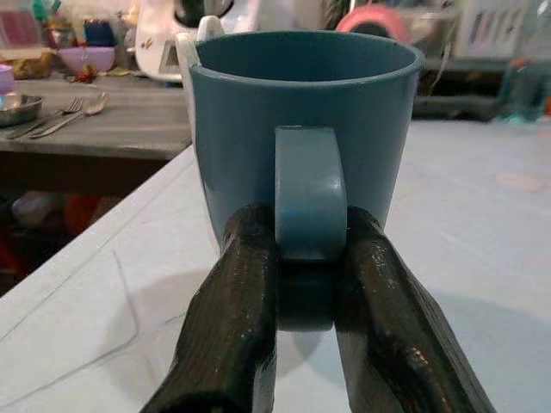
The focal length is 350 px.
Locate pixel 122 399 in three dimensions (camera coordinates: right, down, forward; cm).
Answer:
(-6.5, 8.4, 14.8)

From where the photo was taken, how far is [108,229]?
263mm

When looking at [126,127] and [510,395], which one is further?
[126,127]

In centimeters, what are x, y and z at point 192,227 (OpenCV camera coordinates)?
(-6.4, 1.9, 26.9)

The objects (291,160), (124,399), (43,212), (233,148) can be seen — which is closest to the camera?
(291,160)

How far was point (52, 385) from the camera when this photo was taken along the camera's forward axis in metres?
0.153

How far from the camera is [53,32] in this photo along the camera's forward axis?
1.004m

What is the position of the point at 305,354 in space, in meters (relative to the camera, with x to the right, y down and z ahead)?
(0.014, 0.072, 0.166)

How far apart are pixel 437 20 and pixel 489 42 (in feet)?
0.323

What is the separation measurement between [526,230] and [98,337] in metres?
0.320

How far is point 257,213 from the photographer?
0.084 meters

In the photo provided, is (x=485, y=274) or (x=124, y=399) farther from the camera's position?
(x=485, y=274)

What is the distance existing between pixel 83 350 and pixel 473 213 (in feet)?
1.003

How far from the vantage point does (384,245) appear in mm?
72

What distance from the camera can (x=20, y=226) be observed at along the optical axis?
1.024 meters

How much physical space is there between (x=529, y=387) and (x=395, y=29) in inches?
23.13

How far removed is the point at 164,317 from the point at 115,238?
0.092m

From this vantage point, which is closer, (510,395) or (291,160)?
(291,160)

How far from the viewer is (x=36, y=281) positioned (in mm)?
209

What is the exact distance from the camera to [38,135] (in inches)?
20.59

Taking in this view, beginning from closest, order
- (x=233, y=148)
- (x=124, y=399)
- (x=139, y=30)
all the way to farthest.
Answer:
(x=233, y=148) → (x=124, y=399) → (x=139, y=30)

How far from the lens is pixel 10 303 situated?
0.636ft

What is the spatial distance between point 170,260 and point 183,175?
0.458 ft
